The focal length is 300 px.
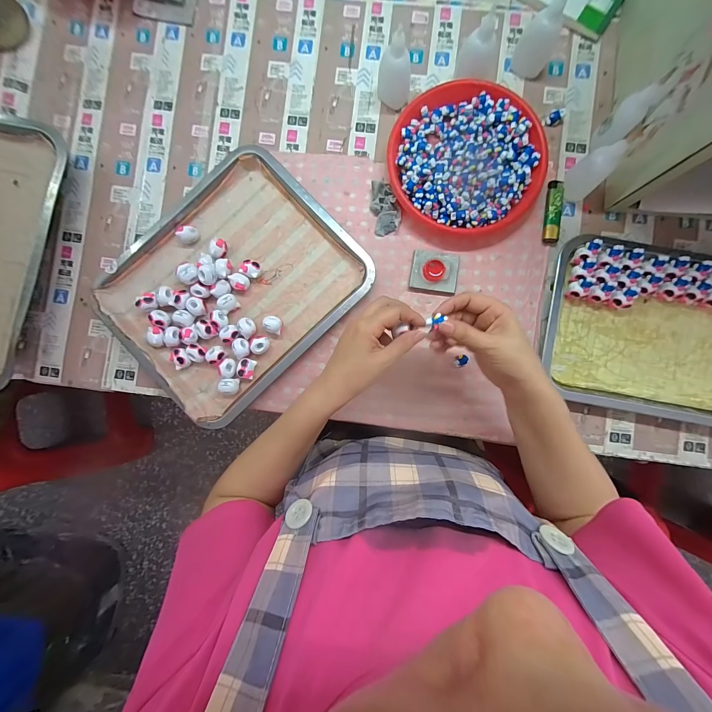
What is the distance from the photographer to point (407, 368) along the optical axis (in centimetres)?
40.3

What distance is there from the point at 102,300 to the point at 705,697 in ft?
1.999

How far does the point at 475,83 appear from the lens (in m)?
0.388

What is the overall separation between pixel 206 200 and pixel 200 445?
95.6 cm

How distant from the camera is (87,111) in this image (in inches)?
15.97

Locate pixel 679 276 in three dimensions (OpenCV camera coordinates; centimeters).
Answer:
(40.0, -9.8, 37.5)

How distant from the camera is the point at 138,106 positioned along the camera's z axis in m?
0.410

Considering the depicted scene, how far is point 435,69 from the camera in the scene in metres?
0.413

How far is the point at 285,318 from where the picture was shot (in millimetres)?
412

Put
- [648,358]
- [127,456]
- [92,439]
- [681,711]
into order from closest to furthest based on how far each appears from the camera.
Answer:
[681,711] → [648,358] → [127,456] → [92,439]

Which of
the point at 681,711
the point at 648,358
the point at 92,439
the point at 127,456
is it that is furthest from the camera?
the point at 92,439

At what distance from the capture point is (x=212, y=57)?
41.3 centimetres

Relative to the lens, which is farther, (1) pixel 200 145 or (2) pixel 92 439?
(2) pixel 92 439

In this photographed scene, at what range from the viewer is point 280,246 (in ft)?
1.352

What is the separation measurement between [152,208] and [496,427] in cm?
54.8

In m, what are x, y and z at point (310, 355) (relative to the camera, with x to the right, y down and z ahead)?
(-0.061, -0.001, 0.408)

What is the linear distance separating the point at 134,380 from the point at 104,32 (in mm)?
473

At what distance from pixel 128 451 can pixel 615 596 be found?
1.312m

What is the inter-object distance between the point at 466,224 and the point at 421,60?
0.789 ft

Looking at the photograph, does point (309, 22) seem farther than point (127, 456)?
No

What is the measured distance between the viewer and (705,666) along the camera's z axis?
0.549 ft

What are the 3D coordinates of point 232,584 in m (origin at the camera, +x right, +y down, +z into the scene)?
(-0.089, 0.164, 0.218)

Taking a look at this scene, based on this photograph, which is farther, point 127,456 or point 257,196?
point 127,456
